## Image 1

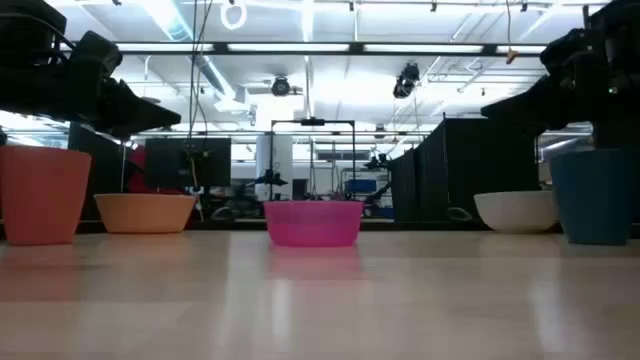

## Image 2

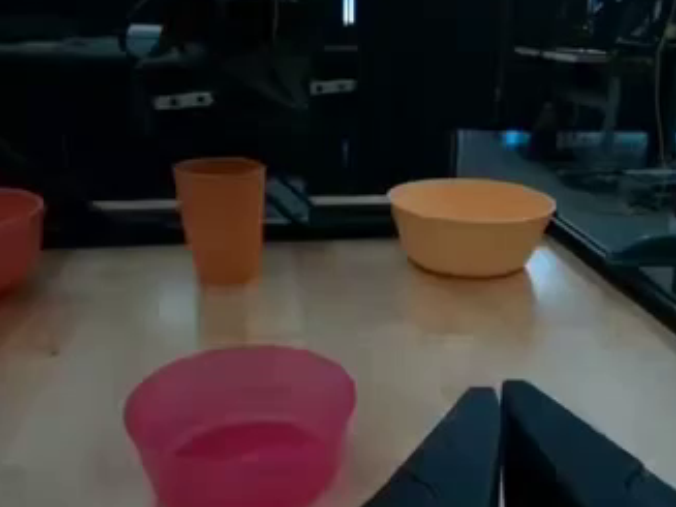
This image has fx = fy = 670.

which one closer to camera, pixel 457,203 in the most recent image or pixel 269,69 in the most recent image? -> pixel 269,69 in the most recent image
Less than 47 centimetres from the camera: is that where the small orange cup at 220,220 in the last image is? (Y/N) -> N
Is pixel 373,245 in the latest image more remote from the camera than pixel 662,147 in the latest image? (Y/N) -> N
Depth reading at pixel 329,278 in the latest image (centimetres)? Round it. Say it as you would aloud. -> sixty-five centimetres
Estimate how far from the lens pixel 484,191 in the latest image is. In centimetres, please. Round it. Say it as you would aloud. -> seventy-four centimetres
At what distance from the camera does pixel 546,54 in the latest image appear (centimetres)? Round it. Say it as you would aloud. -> five hundred twenty-three centimetres
